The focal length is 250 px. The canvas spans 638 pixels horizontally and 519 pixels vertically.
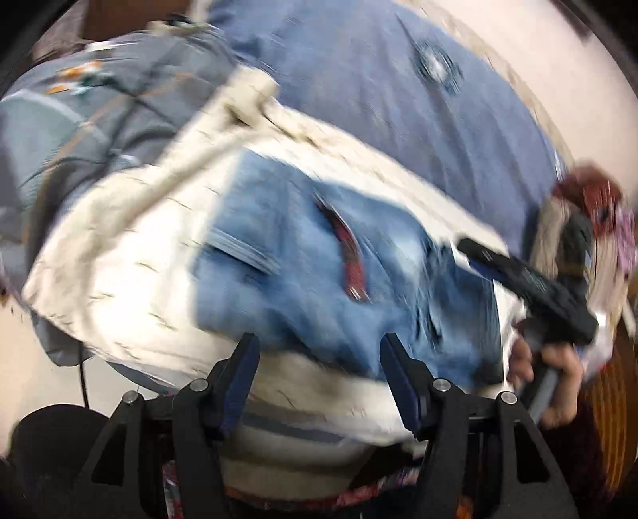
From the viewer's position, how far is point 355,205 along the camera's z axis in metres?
0.248

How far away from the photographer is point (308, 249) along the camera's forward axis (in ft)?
0.630

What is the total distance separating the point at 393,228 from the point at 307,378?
17.7 centimetres

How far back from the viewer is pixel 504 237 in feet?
1.870

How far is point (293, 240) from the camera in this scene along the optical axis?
7.41 inches

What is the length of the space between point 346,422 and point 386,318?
9.7cm

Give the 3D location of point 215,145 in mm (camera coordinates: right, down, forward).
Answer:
(-137, -174, 274)

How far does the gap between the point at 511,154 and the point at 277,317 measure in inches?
28.41

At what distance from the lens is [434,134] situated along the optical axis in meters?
0.446

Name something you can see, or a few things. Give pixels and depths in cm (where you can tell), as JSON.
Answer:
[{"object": "cream patterned sheet", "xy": [132, 280], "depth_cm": 16.1}, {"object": "grey-blue flowered pillow", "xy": [80, 120]}, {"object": "cream wall", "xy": [558, 80]}]

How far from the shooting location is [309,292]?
0.567ft

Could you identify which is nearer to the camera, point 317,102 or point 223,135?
point 223,135

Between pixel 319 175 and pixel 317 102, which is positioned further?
pixel 317 102

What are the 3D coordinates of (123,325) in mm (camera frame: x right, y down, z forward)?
(-149, 39, 142)

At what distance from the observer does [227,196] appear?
0.172 metres

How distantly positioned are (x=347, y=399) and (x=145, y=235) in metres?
0.235

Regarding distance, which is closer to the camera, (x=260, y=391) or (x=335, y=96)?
(x=260, y=391)

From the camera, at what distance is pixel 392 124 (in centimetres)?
44.0
